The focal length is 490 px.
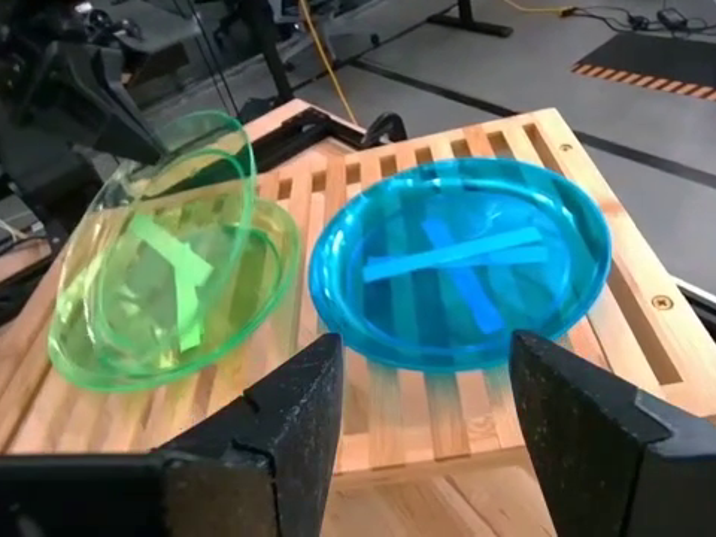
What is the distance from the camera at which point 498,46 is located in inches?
120.93

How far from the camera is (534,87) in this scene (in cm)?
255.5

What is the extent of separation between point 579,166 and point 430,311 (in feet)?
0.49

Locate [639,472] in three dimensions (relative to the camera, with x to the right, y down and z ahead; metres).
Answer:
(0.036, 0.026, 0.059)

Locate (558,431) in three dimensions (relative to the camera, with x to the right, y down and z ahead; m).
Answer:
(0.034, 0.028, 0.080)

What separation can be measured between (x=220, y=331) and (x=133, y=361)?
50mm

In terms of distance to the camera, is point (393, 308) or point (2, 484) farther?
point (393, 308)

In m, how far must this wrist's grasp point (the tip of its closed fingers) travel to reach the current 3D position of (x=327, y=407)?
0.03

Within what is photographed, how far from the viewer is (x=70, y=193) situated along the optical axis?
23.14 inches

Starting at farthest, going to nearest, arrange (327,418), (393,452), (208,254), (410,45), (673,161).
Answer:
1. (410,45)
2. (673,161)
3. (208,254)
4. (393,452)
5. (327,418)

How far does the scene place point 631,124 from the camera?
2.09m

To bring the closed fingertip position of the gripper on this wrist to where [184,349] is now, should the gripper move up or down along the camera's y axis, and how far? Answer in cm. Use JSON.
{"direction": "down", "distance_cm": 2.7}

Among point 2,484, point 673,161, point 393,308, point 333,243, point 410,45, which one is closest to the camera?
point 2,484

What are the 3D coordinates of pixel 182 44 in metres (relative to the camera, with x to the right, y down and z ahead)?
(-0.336, -0.432, 0.949)

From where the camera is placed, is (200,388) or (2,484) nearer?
(2,484)

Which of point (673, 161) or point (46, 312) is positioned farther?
point (673, 161)

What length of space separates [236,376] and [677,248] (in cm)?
169.5

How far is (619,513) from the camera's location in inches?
2.50

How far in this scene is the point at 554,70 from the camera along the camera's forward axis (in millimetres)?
2641

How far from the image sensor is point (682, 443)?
0.06m

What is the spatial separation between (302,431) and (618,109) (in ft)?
8.47

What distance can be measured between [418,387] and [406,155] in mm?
197

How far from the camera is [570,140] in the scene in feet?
1.07

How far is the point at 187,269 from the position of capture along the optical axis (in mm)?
329

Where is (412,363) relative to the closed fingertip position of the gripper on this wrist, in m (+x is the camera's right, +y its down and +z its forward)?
(0.009, 0.024, 0.112)

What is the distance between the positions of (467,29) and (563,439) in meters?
3.85

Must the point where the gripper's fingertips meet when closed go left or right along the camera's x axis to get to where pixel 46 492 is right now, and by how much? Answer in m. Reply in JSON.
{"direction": "left", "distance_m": 0.040}
